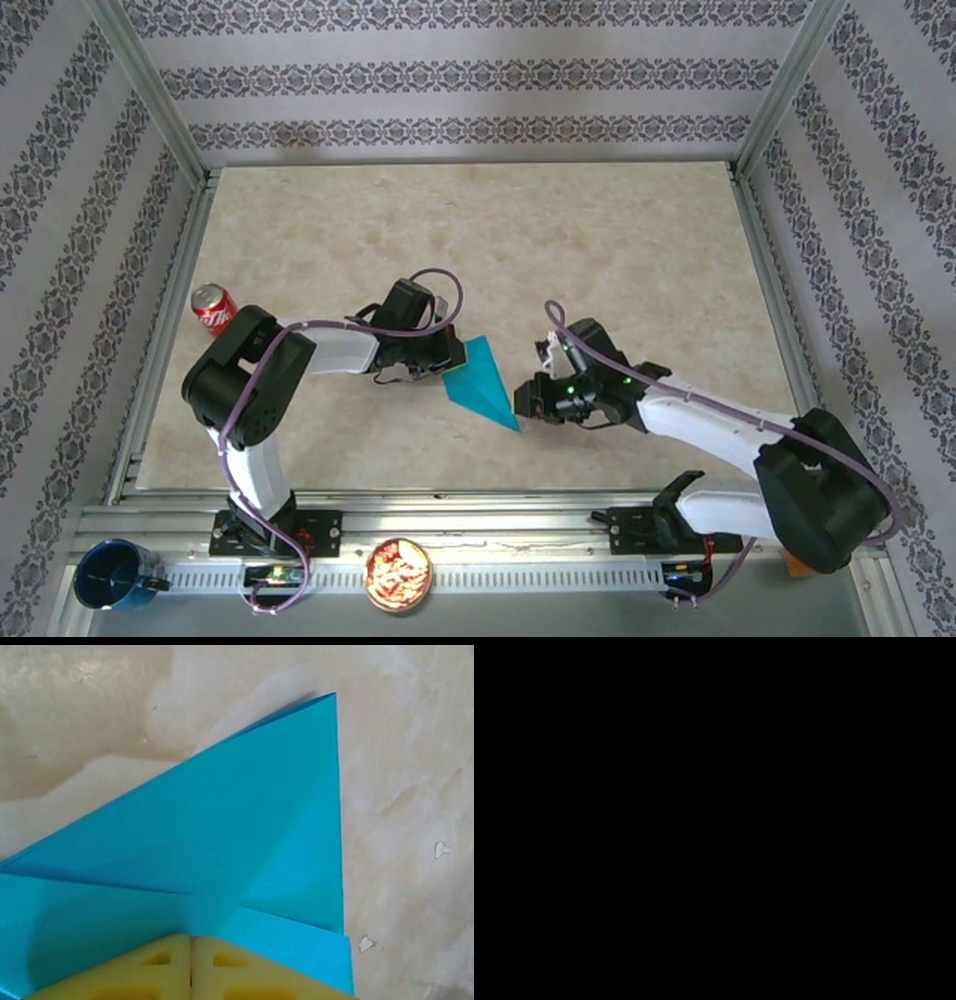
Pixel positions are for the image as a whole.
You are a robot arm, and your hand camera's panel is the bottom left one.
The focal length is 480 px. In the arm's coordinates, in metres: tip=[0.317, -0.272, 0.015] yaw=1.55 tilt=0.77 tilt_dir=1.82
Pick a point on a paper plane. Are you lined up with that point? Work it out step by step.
Paper plane: at (207, 830)
Spot straight below the gripper: (183, 956)
Offset right in the picture ≈ 0.004 m
Offset up in the picture ≈ 0.025 m
Picture right, in the arm's axes = (cos(yaw), sin(yaw)) = (cos(1.55), sin(1.55)) = (0.021, 1.000)
Picture up, in the arm's axes = (-sin(yaw), cos(yaw)) = (-1.000, 0.021)
Move = offset right × picture right + offset up × picture up = 0.004 × (0.021, 1.000) + 0.025 × (-1.000, 0.021) = (-0.025, 0.005) m
Target = tip + move = (0.317, -0.272) + (-0.025, 0.005) = (0.292, -0.267) m
Length of the move = √((-0.025)² + 0.005²) = 0.025 m
Lined up (within 0.02 m)? 0.025 ≥ 0.02, so no
